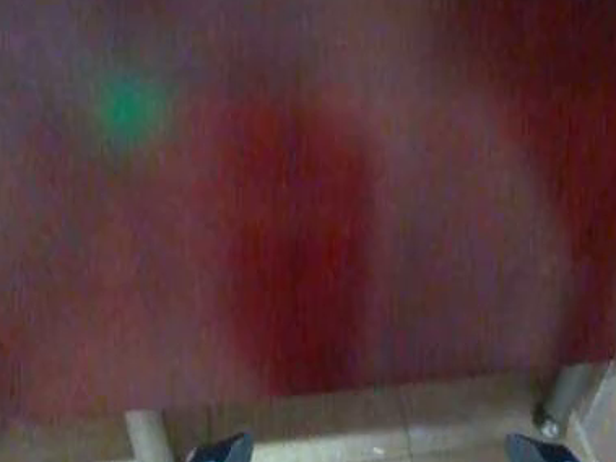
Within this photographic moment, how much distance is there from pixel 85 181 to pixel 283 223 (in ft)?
0.52

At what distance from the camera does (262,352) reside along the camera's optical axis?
55.0cm

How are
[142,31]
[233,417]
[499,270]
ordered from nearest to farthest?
1. [142,31]
2. [499,270]
3. [233,417]

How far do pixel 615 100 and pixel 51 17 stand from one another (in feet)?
1.43

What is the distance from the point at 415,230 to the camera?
19.09 inches

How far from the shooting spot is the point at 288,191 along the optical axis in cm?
45.2

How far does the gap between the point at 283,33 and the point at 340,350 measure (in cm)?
27.2

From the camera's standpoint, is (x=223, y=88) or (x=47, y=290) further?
(x=47, y=290)

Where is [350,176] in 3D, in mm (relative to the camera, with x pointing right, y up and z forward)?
(36, 34, 450)

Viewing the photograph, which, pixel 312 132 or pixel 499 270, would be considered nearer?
pixel 312 132

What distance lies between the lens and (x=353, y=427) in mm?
797

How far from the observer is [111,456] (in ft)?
2.54

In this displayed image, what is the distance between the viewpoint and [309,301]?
51.9 cm

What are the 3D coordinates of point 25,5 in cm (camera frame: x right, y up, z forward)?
(-18.1, 10.8, 36.2)

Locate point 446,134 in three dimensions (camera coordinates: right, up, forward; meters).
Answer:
(0.115, 0.060, 0.437)

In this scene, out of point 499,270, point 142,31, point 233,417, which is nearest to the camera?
point 142,31

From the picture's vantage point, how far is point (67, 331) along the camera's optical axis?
0.51 m

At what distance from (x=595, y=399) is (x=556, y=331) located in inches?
8.41

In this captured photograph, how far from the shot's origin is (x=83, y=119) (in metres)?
0.40

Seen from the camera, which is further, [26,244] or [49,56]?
[26,244]

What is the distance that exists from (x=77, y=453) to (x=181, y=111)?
539 mm

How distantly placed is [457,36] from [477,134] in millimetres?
72

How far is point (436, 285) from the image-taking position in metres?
0.52
